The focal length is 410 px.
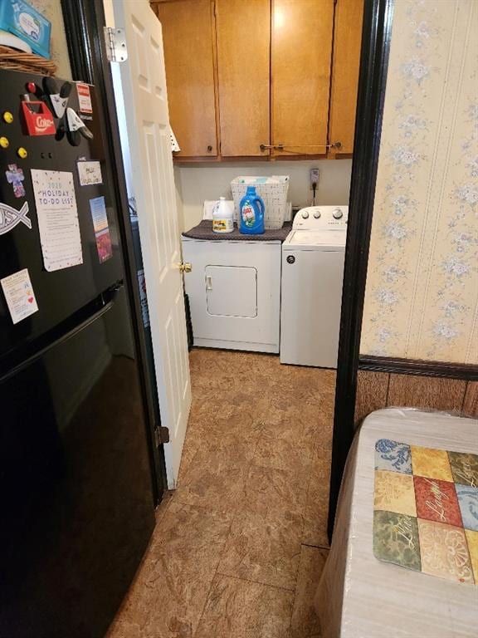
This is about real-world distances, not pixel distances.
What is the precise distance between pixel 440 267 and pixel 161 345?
105 centimetres

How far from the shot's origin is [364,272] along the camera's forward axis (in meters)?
1.18

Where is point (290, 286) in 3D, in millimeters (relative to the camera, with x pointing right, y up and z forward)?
(345, 218, 2738)

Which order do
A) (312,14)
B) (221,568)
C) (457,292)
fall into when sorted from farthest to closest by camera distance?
(312,14) → (221,568) → (457,292)

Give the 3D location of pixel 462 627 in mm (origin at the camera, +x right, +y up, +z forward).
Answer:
(386, -532, 710)

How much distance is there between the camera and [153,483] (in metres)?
1.78

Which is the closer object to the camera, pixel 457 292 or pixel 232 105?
pixel 457 292

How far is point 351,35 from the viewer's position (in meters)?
2.52

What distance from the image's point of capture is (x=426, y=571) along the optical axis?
2.59 feet

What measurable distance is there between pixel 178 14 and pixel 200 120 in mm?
635

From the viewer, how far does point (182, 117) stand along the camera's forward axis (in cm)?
291

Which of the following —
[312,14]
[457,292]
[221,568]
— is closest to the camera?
[457,292]

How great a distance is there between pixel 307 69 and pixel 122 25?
1748mm

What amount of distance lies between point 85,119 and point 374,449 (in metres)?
1.16

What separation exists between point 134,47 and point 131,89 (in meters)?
0.15

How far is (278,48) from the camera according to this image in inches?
103

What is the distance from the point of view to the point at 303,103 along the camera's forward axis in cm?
271

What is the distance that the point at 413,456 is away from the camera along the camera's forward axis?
1.06m

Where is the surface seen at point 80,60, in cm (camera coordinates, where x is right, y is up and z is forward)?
(-45, 74, 117)

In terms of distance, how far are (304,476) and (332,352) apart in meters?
1.07

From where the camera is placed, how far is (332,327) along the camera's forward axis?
278cm

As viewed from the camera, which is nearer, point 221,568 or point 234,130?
point 221,568

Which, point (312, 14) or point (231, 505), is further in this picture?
point (312, 14)
